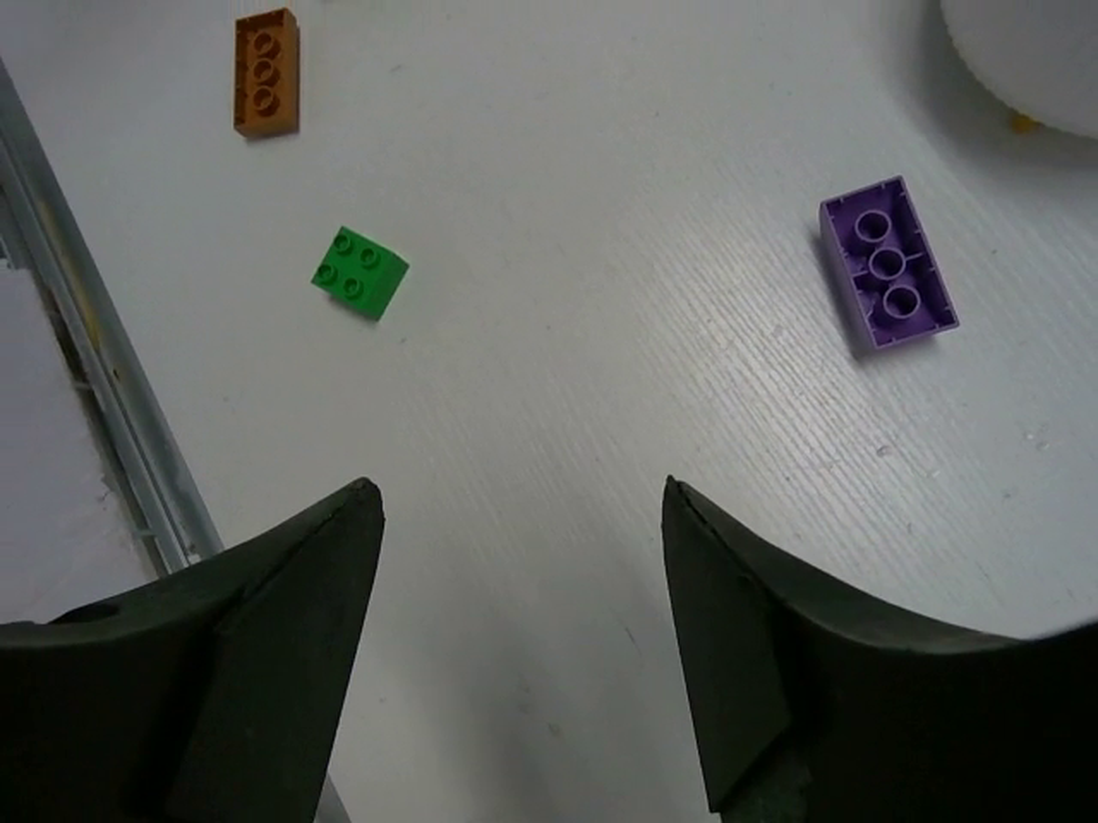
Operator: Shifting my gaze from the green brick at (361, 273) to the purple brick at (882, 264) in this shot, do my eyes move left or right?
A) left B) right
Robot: B
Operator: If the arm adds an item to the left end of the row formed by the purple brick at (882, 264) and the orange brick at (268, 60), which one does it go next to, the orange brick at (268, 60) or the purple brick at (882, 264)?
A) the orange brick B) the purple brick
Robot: A
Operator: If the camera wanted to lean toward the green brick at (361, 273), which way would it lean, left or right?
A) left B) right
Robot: A
